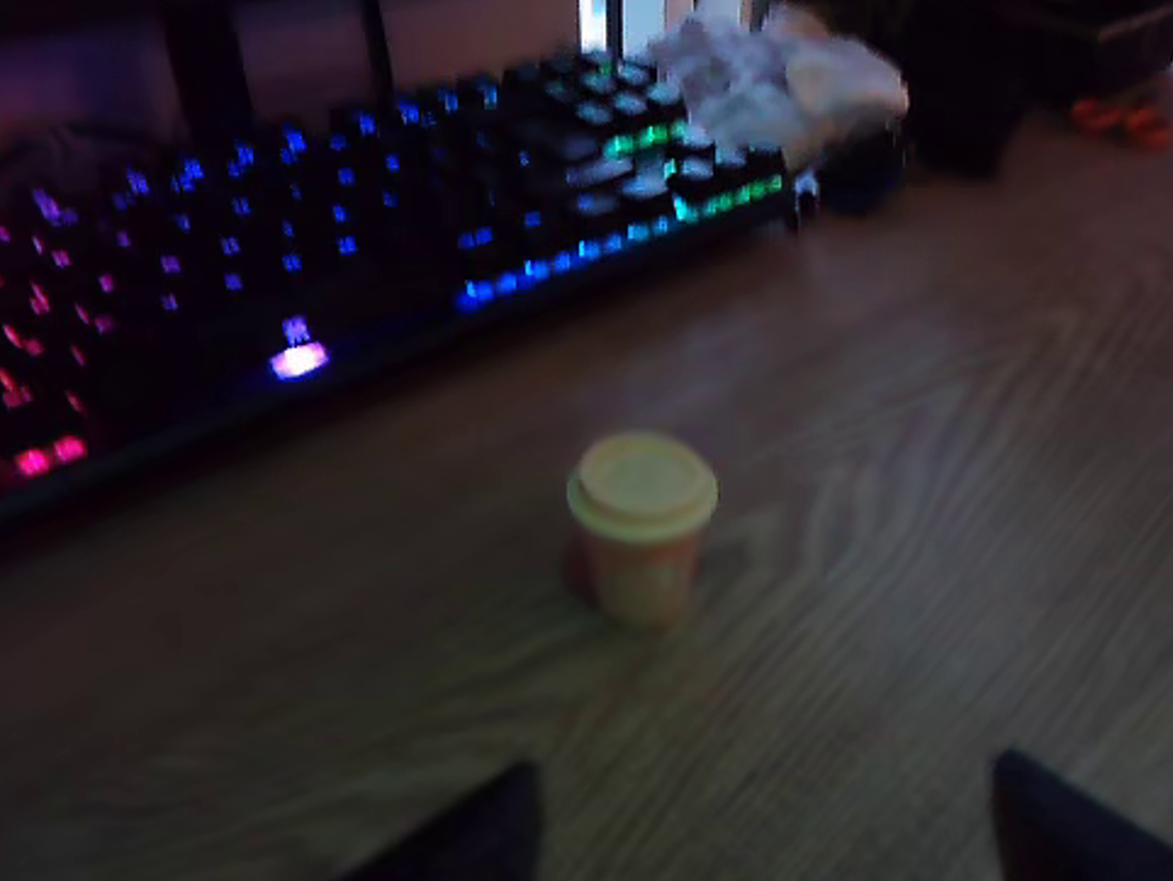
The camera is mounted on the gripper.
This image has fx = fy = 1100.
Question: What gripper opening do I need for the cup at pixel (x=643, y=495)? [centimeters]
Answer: Width-wise, the cup at pixel (x=643, y=495) comes in at 3.2 cm.

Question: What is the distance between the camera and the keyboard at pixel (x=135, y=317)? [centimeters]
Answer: The z-distance from the camera to the keyboard at pixel (x=135, y=317) is 31.1 cm.

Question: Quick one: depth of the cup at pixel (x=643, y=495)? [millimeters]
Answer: Relative to the camera, the cup at pixel (x=643, y=495) sits at a depth of 259 mm.

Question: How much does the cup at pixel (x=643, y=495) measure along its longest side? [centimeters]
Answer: Tip to tip, the cup at pixel (x=643, y=495) measures about 4.8 cm.

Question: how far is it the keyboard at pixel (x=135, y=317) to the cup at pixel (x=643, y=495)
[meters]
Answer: The straight-line distance between the keyboard at pixel (x=135, y=317) and the cup at pixel (x=643, y=495) is 0.164 m.

